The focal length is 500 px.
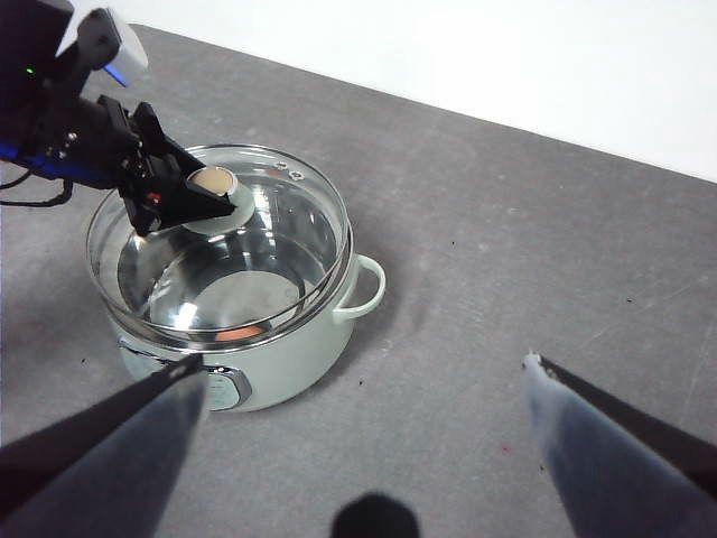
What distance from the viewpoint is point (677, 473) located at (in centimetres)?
7.8

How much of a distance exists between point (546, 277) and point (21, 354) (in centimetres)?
61.1

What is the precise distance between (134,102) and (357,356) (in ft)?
1.94

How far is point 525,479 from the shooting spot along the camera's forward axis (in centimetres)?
48.6

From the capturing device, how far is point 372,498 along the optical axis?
470mm

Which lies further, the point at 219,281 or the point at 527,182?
the point at 527,182

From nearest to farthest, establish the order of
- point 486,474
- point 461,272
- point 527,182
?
1. point 486,474
2. point 461,272
3. point 527,182

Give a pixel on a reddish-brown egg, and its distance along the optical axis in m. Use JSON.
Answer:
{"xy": [234, 334], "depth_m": 0.410}

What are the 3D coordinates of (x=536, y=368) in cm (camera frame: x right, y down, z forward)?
(4.1, 2.5, 12.4)

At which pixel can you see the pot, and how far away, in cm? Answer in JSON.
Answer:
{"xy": [304, 358], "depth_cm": 46.1}

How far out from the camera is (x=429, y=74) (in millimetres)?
834

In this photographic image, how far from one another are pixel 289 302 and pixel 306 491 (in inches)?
7.65

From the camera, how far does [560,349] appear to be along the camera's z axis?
57.7 cm

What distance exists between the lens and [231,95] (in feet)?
2.82

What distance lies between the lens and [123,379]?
53.2 cm

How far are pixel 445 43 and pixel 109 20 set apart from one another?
0.57 meters

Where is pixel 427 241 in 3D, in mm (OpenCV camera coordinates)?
(80, -35, 675)

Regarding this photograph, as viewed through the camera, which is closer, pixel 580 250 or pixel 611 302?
pixel 611 302

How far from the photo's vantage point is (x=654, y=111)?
738 mm
